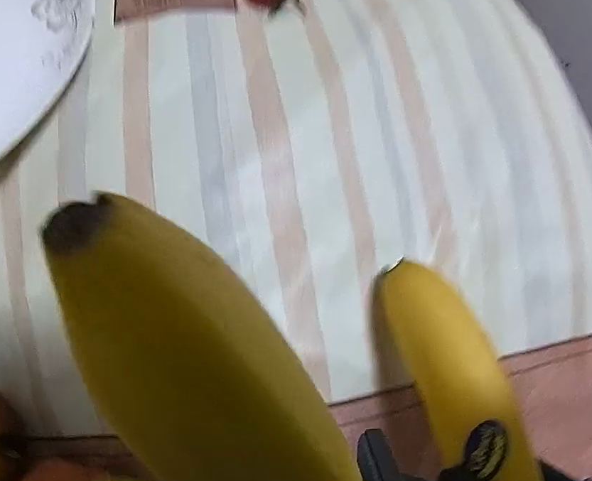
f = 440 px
Q1. Say which is nearer to the lens: the spot at [352, 11] or the spot at [217, 146].
A1. The spot at [217, 146].

Q2. How far do you reckon the spot at [352, 11] is from the spot at [101, 12]? I need it in m.
A2. 0.133 m.

Q3. Out of the spot at [446, 261] and the spot at [354, 22], which one is the farther away?
A3. The spot at [354, 22].

Q4. How far into the scene is the spot at [161, 46], counting from the camera? I need it in m.
A4. 0.195 m.

Q5. Depth to the spot at [72, 72], please. I need it in m.
A5. 0.180 m.

Q6. I'd like the distance from the camera to the spot at [101, 12]. I need it in m.
A6. 0.198 m.

